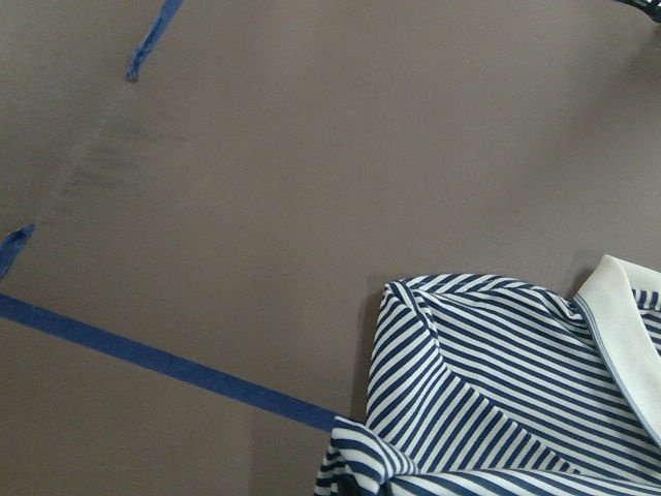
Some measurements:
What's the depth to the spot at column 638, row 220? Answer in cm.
33.2cm.

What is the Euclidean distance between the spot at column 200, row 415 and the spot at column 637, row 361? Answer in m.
Straight line: 0.245m.

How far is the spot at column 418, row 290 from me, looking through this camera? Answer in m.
About 0.264m.

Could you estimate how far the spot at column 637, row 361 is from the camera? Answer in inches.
About 10.9in.

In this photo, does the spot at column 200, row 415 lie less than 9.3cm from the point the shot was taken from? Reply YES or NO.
NO

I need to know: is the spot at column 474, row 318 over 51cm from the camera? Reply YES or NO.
NO

